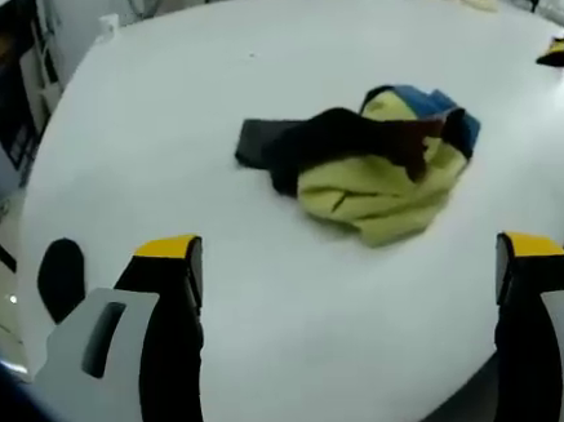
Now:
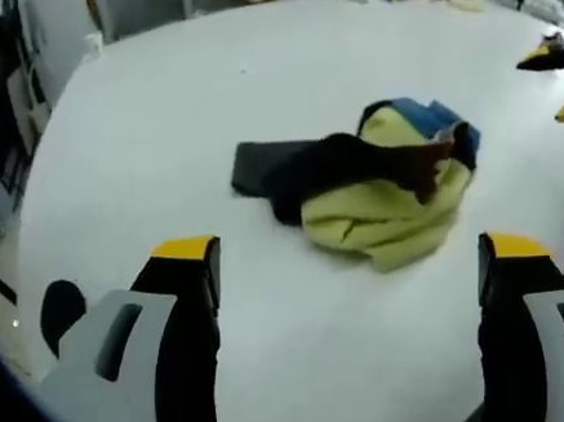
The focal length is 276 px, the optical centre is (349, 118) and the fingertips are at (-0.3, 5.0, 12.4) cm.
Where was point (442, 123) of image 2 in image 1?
[440, 108]
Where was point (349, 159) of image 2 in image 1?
[345, 132]
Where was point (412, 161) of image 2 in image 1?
[402, 137]
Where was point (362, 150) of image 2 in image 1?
[356, 123]
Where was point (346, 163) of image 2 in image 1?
[342, 136]
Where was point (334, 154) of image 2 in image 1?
[331, 127]
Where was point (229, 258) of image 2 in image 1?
[226, 228]
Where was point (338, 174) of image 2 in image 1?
[334, 148]
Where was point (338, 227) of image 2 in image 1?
[330, 198]
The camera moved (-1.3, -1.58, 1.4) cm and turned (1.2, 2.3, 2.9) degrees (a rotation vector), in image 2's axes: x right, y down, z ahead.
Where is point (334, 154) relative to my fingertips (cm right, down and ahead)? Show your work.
In image 1: (331, 127)
Lens distortion: small
With the camera's turn undone = (331, 127) rotated by (-1.2, -2.3, -2.9) degrees = (320, 134)
Disparity in y = 134 - 154 = -20 px
Pixels from centre = 134 - 118 = 16 px
Depth = (focal length × move down - pixels from centre × move ahead) / disparity = (276 × (-1.58) - 16 × 1.4) / (-20) = (-436.08 - 22.4) / (-20) = -458.48 / (-20) = 22.9 cm
Right of the camera = (x - centre x) × depth / focal length = (334 - 349) × 22.9 / 276 = -1.2 cm
Down from the camera = (y - centre y) × depth / focal length = (154 - 118) × 22.9 / 276 = 3.0 cm
Offset = (right, down, depth) - fingertips = (-1.2, 3.0, 22.9) - (-0.3, 5.0, 12.4) = (-0.9, -2.0, 10.5) cm
Between the fingers? no
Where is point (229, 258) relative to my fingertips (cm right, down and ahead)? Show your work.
In image 1: (226, 228)
Lens distortion: too large to triangulate
Depth by eye ≈ 21.3 cm
Right of the camera ≈ -11.2 cm
Down from the camera ≈ 13.0 cm
Offset = (right, down, depth) - fingertips = (-11.2, 13.0, 21.3) - (-0.3, 5.0, 12.4) = (-10.9, 8.0, 8.9) cm
Between the fingers? no
